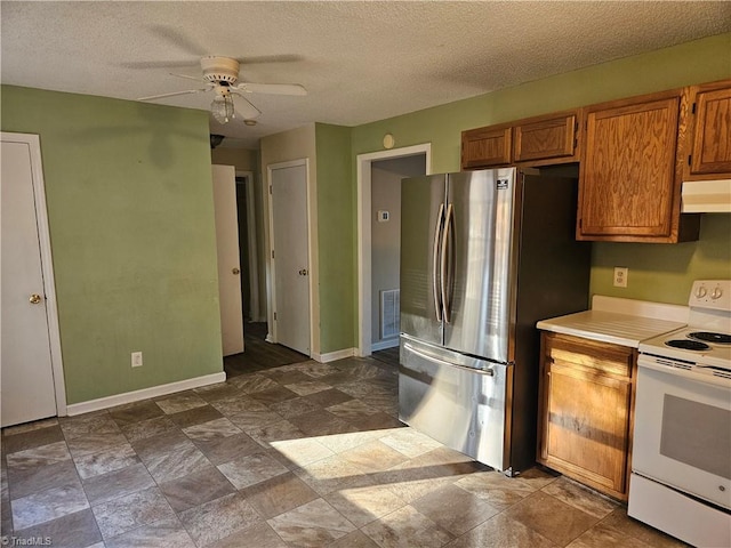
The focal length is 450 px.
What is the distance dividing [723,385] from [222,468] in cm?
259

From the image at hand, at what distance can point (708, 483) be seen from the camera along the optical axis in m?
1.96

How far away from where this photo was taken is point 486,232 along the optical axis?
2.55 metres

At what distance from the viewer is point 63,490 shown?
8.20 ft

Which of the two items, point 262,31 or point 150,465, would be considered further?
point 150,465

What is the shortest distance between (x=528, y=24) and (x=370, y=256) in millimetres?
2894

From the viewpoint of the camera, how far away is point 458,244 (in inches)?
106

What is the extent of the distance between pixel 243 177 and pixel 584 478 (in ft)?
17.1

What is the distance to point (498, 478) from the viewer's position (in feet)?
8.60

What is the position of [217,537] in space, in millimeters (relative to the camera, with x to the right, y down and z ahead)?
(-699, 1244, 2135)

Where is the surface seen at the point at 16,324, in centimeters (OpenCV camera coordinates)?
(-246, 36, 319)

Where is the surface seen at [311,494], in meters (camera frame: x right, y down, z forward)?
(-0.30, 1.20, 2.46)

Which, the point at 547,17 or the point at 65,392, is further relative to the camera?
the point at 65,392

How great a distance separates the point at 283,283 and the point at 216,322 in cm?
113

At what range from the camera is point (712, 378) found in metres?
1.89

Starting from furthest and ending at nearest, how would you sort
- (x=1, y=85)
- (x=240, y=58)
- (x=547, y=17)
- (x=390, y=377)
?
1. (x=390, y=377)
2. (x=1, y=85)
3. (x=240, y=58)
4. (x=547, y=17)

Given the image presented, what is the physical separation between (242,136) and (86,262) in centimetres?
235

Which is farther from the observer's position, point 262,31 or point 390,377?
point 390,377

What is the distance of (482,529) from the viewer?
2.19 m

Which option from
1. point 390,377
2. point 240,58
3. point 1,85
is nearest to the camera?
point 240,58

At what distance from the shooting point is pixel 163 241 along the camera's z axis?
147 inches

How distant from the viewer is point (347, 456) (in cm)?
287

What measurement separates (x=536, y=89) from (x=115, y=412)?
3889 millimetres
